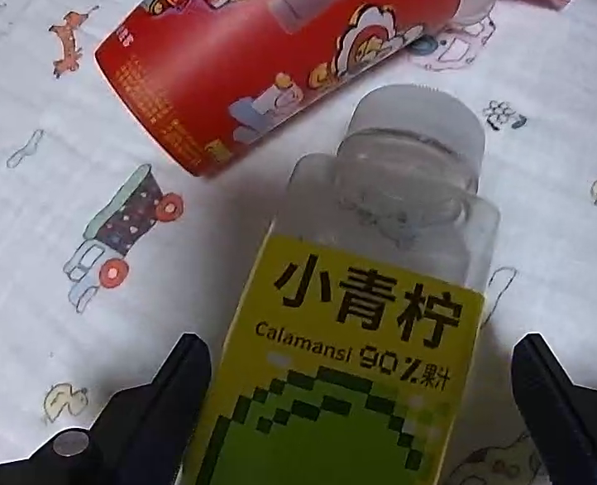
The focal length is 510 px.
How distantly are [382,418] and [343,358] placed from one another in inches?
0.55

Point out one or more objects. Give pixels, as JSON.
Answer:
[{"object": "clear bottle", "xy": [335, 434]}]

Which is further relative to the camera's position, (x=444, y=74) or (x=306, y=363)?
(x=444, y=74)

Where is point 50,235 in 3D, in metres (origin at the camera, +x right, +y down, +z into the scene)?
(-0.096, -0.001, 0.180)

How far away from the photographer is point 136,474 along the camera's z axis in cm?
7.5

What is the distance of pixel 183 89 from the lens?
13.3 centimetres

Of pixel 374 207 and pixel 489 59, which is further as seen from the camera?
pixel 489 59

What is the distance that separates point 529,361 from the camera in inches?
3.82

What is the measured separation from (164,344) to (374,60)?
0.369 ft

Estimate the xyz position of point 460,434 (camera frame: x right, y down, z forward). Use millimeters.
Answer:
(44, 55, 130)

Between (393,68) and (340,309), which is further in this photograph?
(393,68)

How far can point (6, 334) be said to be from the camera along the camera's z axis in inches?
6.58

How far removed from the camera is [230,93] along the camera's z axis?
0.14 m

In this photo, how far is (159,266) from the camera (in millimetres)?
167

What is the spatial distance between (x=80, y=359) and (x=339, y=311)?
103mm

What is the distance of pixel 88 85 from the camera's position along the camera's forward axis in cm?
20.9

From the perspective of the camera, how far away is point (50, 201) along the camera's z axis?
18.6 centimetres

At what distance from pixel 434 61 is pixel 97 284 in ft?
0.49
